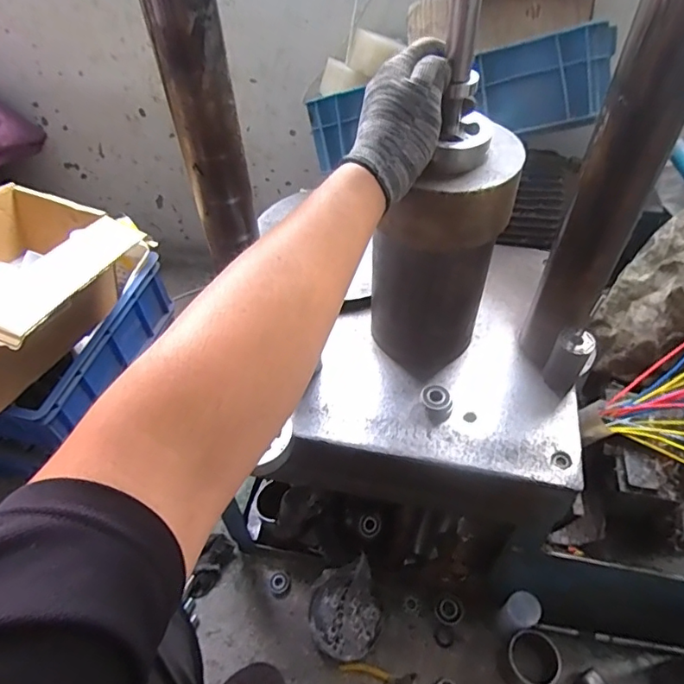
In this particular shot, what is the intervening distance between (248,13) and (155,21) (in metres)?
0.666

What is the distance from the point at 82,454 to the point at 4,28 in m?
1.251

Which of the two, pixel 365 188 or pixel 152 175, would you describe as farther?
pixel 152 175

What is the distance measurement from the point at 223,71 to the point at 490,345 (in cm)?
43.7

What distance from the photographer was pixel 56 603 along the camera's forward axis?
20.2 centimetres

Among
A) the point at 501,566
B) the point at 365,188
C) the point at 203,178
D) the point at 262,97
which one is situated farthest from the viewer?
the point at 262,97

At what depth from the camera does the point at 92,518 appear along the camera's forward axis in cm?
22.7

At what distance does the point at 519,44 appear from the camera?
2.212 feet

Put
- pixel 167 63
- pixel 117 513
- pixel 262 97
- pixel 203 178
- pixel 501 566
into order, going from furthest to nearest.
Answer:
pixel 262 97
pixel 501 566
pixel 203 178
pixel 167 63
pixel 117 513

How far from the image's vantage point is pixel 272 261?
0.324 meters

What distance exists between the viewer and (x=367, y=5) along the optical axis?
2.919 ft

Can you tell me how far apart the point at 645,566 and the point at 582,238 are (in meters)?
0.445

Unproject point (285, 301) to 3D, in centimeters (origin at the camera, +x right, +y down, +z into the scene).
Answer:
(-3.4, -2.4, 30.7)

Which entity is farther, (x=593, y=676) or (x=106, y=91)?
(x=106, y=91)

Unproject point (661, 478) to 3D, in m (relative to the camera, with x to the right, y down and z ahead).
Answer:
(0.386, 0.164, 0.623)

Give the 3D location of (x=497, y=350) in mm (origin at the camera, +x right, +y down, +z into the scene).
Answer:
(198, 10, 652)

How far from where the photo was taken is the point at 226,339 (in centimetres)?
27.9

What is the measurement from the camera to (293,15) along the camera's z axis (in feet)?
3.115

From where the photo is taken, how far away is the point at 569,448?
0.558 metres

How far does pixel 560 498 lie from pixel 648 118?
374mm

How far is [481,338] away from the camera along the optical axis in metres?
0.662

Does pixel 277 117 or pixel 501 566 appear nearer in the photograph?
pixel 501 566

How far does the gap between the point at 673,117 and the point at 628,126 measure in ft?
0.103
